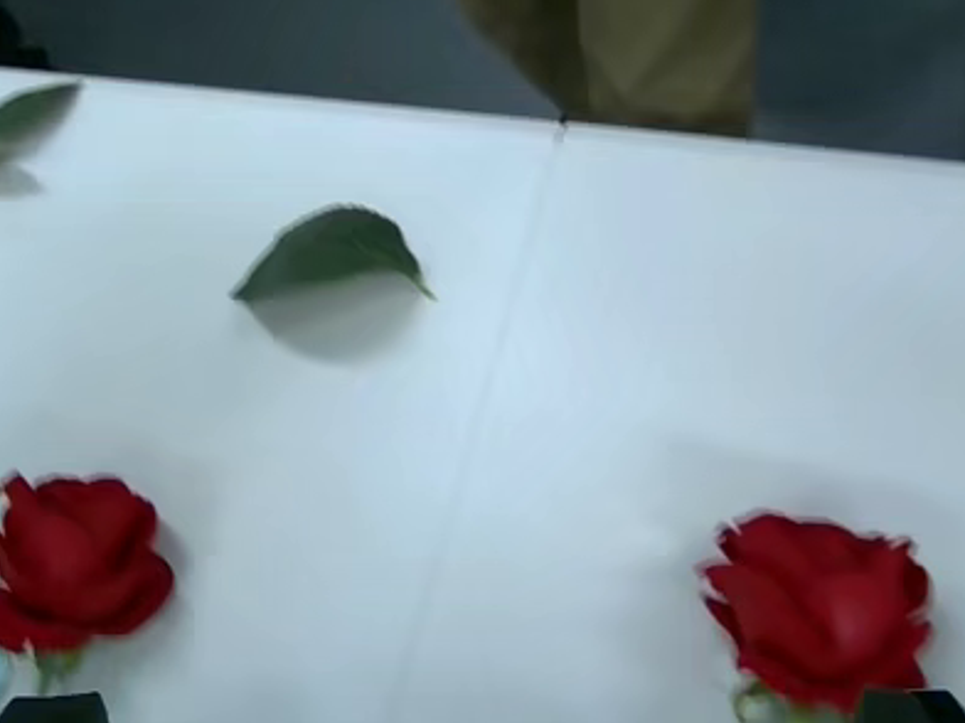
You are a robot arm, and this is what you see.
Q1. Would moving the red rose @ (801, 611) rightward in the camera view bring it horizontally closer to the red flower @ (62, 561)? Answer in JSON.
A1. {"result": "no"}

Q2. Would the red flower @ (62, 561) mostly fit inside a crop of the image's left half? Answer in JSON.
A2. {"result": "yes"}

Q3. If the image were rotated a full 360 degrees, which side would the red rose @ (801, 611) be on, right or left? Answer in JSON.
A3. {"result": "right"}

